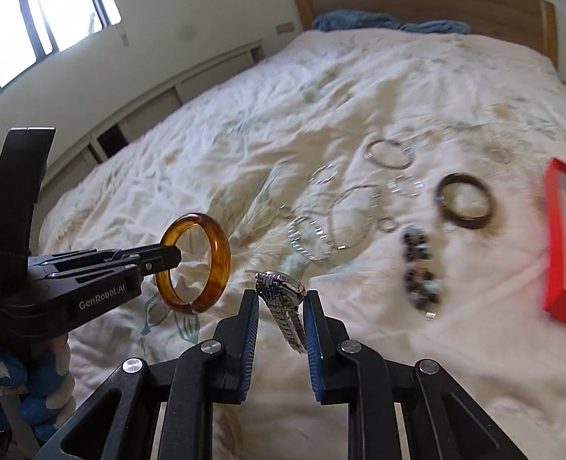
How far away does the point at x=228, y=33 sit from the point where this was shot? (in centimeters) Use a full sentence.
Seen from the camera, the point at x=228, y=33 lies at a depth of 149.0 cm.
Distance from camera: which is greater, the point at x=142, y=181 or the point at x=397, y=383? Use a full sentence.
Between the point at x=142, y=181 and the point at x=397, y=383, the object deeper in the scene is the point at x=142, y=181.
What distance is the point at x=288, y=433 from the camera at? (in centimeters) Use a full sentence.
The z-distance from the camera to the point at x=288, y=433 is 12.7 cm.
Give me the depth of the point at x=428, y=204. (in centimeters) Use a full sentence.
The point at x=428, y=204 has a depth from the camera of 25.4 cm.
Does the point at x=328, y=71 sit beyond the 30 cm mark from the camera? Yes or no?
yes
Taking 74 cm as the threshold, is the point at x=176, y=102 beyond it from the camera? Yes or no?
yes
